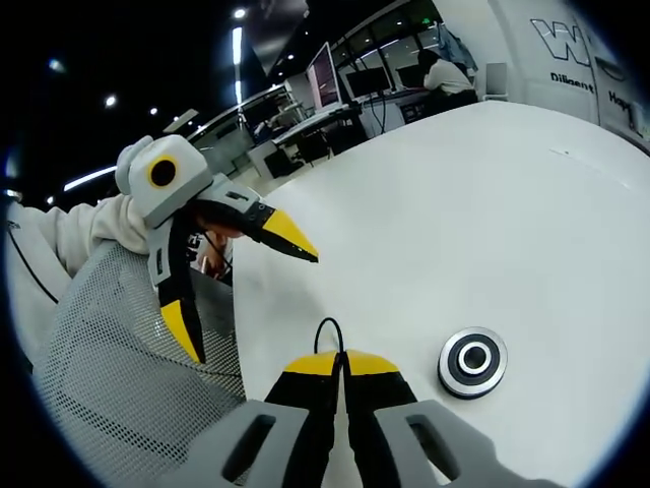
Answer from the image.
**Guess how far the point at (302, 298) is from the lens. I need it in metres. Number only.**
0.206

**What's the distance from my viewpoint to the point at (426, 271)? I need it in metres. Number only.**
0.170

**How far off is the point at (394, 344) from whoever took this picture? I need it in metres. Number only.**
0.136

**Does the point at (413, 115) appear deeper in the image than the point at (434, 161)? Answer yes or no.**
yes

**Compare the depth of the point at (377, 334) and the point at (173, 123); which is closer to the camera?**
point at (377, 334)

